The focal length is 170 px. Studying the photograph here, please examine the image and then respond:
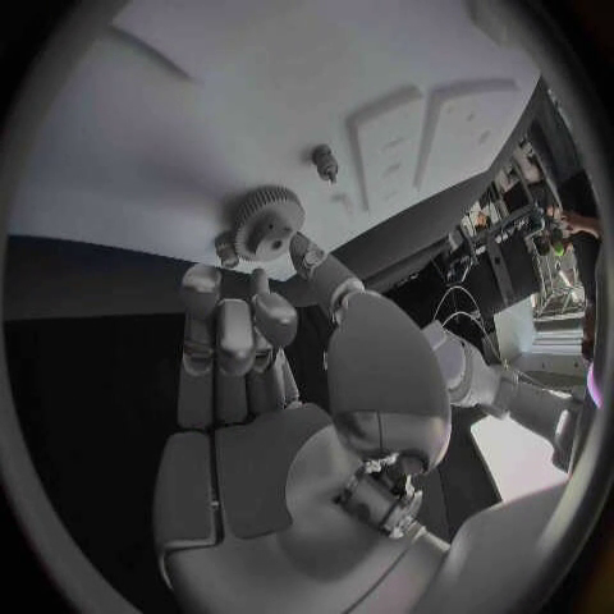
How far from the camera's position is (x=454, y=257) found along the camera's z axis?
882 millimetres

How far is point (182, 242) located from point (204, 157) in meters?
0.070

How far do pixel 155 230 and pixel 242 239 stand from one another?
0.068 metres

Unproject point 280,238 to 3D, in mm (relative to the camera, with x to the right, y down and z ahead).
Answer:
(-17, -43, 134)

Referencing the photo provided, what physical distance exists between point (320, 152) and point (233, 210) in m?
0.070

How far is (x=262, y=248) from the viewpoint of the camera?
0.132m

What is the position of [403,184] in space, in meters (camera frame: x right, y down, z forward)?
(0.109, -0.104, 0.149)

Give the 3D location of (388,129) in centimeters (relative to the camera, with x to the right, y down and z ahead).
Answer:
(5.7, -9.3, 8.3)

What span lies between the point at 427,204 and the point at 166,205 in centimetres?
34.0

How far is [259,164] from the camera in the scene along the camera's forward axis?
0.091 meters

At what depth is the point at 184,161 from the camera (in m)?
0.067

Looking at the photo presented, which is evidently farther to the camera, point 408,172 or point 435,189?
point 435,189

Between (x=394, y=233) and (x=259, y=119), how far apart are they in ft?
1.056

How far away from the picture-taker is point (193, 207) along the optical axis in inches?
3.80

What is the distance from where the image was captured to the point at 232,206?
0.113 meters

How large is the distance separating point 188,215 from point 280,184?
0.224 feet

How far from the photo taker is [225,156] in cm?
7.7

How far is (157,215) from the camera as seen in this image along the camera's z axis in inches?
3.34

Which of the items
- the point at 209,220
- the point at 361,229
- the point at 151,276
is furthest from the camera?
the point at 361,229

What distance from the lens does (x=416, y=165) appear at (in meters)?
0.122

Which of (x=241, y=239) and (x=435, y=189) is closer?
(x=241, y=239)

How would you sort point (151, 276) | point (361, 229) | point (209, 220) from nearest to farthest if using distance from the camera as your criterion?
point (209, 220) → point (151, 276) → point (361, 229)
